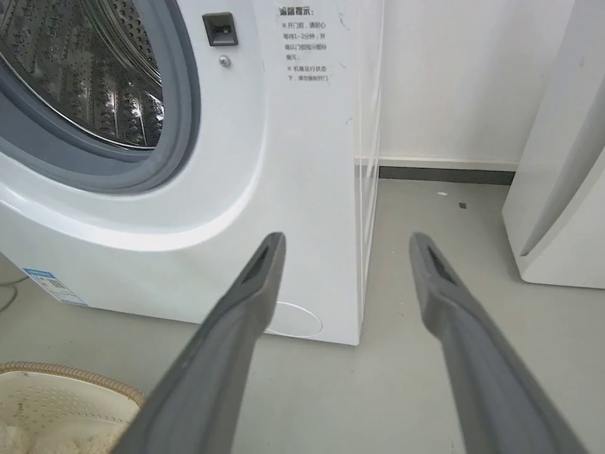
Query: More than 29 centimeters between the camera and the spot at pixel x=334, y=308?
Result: yep
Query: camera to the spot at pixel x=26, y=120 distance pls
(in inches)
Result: 17 inches
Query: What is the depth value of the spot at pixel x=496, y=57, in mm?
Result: 602 millimeters
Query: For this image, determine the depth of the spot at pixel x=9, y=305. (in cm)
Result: 74 centimeters
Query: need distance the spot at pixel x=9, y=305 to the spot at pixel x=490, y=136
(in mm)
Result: 1188 millimeters
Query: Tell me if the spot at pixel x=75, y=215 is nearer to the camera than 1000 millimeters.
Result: yep
